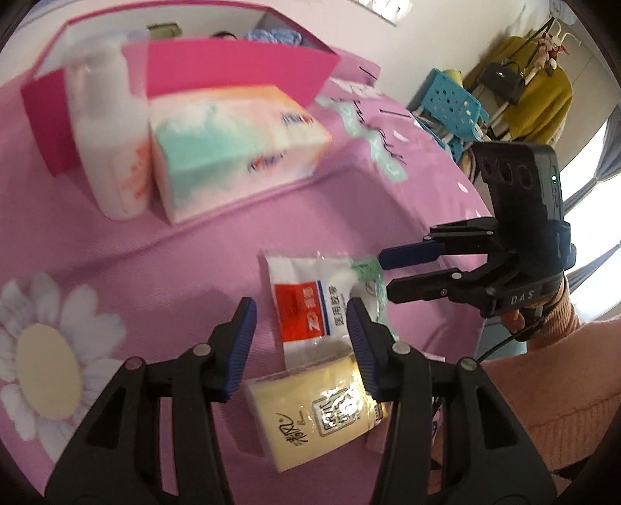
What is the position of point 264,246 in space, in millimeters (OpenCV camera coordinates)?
(-25, 0, 159)

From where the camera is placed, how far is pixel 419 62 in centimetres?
50.4

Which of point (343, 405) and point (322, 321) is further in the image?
point (322, 321)

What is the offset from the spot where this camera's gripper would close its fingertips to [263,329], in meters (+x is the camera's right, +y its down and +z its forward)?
(-0.022, 0.014, 0.002)

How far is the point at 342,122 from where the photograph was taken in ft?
0.907

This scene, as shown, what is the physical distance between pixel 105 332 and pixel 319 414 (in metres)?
0.122

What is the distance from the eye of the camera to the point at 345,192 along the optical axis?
21.8cm

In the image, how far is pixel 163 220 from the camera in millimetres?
135

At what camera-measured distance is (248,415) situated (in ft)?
0.342

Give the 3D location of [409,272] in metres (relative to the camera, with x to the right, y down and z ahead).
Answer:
(0.098, 0.024, 0.200)

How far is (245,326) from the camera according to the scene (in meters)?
0.098

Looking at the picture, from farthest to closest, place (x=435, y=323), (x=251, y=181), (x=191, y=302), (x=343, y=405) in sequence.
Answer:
(x=435, y=323)
(x=251, y=181)
(x=191, y=302)
(x=343, y=405)

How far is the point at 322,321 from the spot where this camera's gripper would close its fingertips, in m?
0.020

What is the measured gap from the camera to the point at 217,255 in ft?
0.468

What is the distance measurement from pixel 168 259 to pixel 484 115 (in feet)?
3.702

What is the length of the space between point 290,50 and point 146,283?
205mm

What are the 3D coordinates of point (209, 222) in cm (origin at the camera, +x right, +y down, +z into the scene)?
(-6.1, -1.6, 15.0)

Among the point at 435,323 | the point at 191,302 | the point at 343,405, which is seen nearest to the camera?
the point at 343,405

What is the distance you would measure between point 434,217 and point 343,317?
20.5 centimetres

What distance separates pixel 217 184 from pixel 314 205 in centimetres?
8.8

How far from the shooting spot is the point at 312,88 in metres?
0.214

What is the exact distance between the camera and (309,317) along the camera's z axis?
0.141 m

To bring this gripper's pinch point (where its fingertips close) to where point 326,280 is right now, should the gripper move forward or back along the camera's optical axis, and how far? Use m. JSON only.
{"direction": "forward", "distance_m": 0.025}

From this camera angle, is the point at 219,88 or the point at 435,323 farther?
the point at 435,323

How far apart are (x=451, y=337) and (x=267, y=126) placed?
0.780 feet

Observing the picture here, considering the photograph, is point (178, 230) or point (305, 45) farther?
point (305, 45)

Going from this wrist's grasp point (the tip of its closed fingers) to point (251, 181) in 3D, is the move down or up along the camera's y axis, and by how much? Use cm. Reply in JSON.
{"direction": "up", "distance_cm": 7.6}
